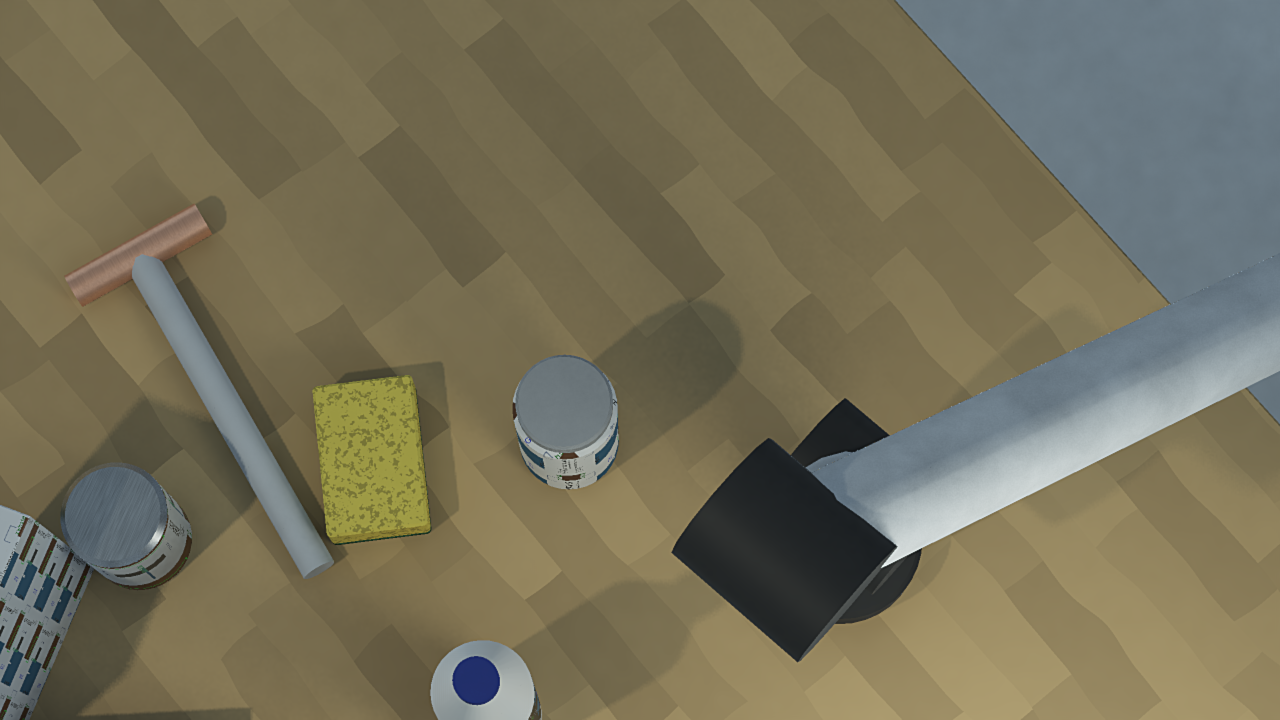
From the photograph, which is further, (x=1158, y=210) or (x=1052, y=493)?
(x=1158, y=210)

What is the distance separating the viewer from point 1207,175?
113.67 inches

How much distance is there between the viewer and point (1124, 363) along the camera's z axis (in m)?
1.575

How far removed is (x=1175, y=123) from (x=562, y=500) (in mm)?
1259

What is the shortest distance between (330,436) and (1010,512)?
19.70 inches

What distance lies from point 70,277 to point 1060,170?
133.3cm

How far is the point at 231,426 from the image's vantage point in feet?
6.178

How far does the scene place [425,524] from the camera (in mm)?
1856

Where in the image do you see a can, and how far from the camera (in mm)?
[126,526], 1779 mm

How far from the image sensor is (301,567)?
73.34 inches

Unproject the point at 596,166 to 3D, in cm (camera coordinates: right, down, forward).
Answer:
(-3.3, -14.7, 195.7)

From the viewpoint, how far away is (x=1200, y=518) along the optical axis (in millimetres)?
1892

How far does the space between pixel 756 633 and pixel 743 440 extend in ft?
0.471

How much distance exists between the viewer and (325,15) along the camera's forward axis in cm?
198.7

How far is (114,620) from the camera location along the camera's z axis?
187.4cm

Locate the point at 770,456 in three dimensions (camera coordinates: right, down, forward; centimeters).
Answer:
(7.5, 5.5, 147.8)

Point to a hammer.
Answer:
[204, 370]

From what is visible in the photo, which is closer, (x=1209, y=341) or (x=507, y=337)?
(x=1209, y=341)

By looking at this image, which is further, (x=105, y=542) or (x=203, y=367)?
(x=203, y=367)
